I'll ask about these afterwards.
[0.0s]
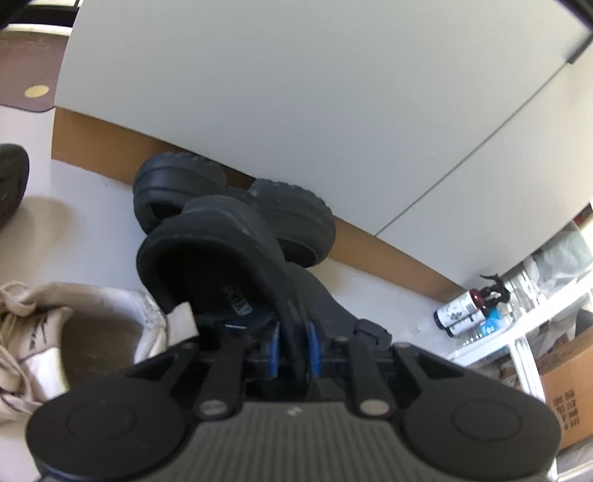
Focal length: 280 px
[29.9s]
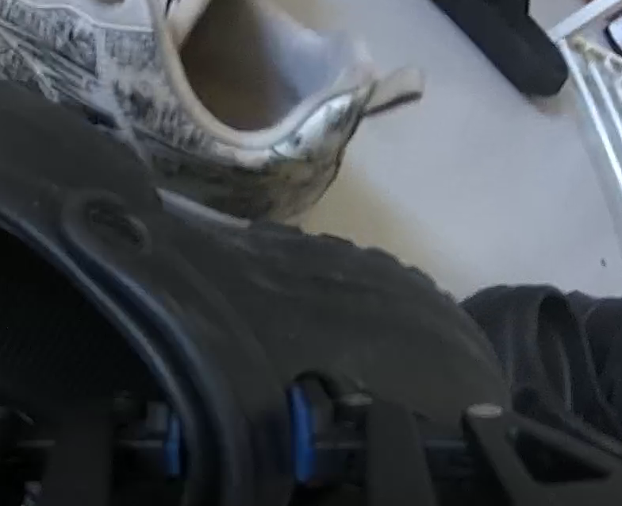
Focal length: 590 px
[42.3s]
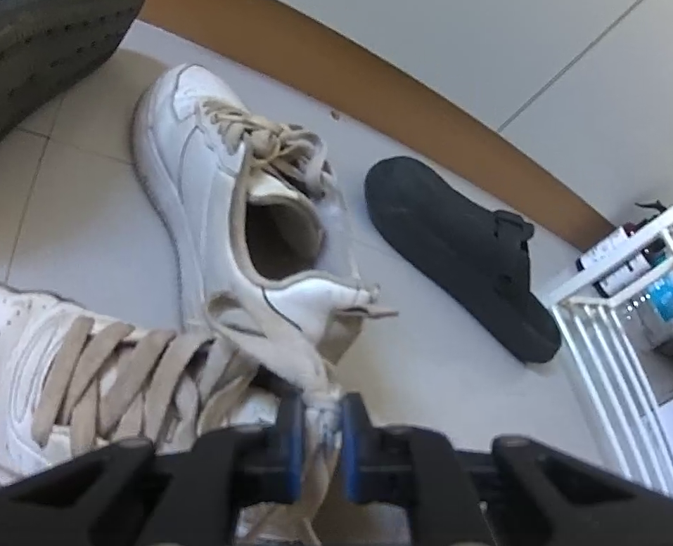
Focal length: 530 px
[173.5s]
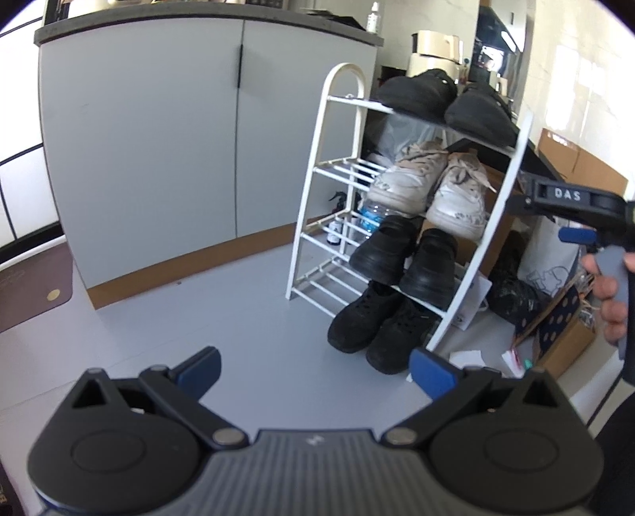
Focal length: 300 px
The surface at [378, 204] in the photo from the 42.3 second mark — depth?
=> 0.502 m.
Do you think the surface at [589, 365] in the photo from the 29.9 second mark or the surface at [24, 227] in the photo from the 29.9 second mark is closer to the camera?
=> The surface at [24, 227] in the photo from the 29.9 second mark.
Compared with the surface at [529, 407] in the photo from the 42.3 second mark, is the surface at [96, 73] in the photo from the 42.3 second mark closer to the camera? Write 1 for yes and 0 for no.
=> 1
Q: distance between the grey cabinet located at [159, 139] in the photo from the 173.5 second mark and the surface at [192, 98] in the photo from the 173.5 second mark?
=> 0.125 m.
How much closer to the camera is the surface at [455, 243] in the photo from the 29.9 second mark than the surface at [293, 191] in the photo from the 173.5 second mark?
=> 0.538 m.
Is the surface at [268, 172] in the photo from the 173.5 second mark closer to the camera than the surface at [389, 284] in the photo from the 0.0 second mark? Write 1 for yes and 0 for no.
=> 0
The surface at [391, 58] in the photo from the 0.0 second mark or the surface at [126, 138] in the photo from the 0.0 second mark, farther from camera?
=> The surface at [126, 138] in the photo from the 0.0 second mark.
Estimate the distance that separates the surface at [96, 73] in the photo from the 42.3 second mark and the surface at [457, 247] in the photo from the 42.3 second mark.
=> 0.375 m.
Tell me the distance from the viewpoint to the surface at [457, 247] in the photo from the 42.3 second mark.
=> 0.500 m.
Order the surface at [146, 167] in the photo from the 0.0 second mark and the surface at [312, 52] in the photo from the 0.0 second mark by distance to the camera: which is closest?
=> The surface at [312, 52] in the photo from the 0.0 second mark.
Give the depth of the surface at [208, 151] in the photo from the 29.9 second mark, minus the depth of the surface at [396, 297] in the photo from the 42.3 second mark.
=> -0.272 m.
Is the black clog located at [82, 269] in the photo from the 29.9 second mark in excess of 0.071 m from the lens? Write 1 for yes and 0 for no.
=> 1
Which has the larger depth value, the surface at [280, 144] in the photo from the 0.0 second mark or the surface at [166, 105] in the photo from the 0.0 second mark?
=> The surface at [280, 144] in the photo from the 0.0 second mark.
